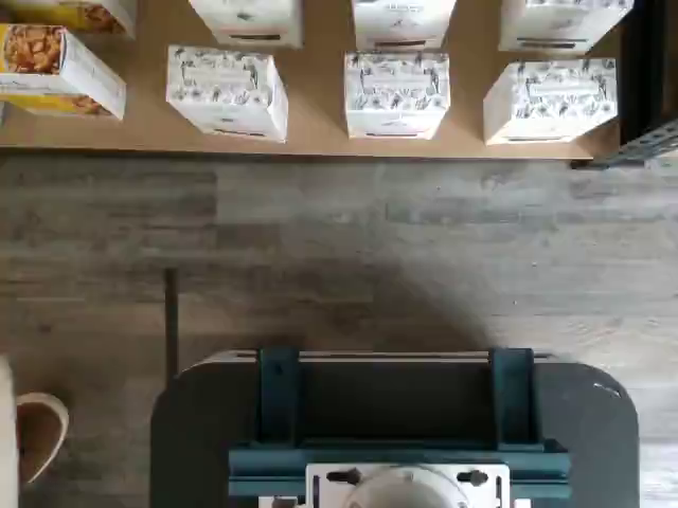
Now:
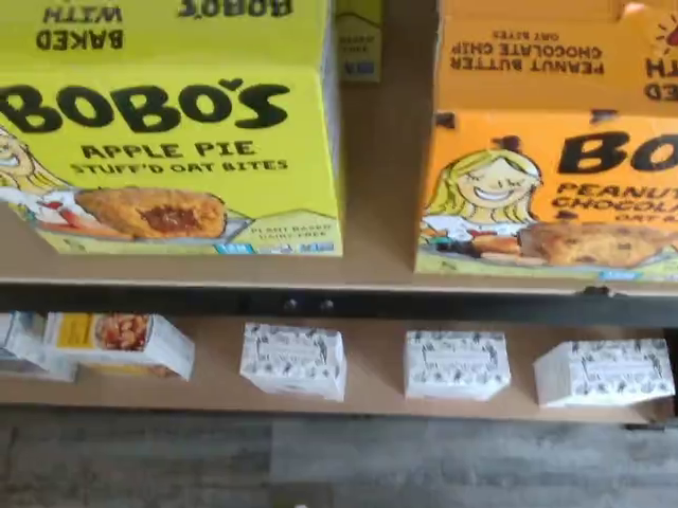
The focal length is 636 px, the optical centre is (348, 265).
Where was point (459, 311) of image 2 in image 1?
out of view
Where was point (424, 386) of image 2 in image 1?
[362, 116]
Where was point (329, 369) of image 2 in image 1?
[262, 96]
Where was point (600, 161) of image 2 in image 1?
out of view
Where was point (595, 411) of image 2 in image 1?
[542, 147]
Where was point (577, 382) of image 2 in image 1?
[519, 105]
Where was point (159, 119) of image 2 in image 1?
out of view
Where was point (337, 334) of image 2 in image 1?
[268, 57]
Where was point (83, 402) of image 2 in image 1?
[14, 143]
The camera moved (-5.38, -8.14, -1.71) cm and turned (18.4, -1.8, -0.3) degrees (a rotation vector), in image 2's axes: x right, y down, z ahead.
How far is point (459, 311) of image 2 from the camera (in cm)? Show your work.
Match in image 1: out of view, so can't triangulate
Depth ≈ 37.5 cm
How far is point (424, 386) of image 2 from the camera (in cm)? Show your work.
Match in image 1: (362, 116)
Lens distortion: small
With the camera's turn undone = (362, 116) rotated by (-18.4, 1.8, 0.3) degrees = (382, 323)
Parallax in y = 323 − 386 = -63 px
Pixels from centre = 323 − 265 = 58 px
Depth = (focal length × move down − pixels from centre × move ahead) ÷ parallax = (636 × (-8.14) − 58 × (-1.71)) ÷ (-63) = (-5177.04 − (-99.18)) ÷ (-63) = -5077.86 ÷ (-63) = 80.6 cm
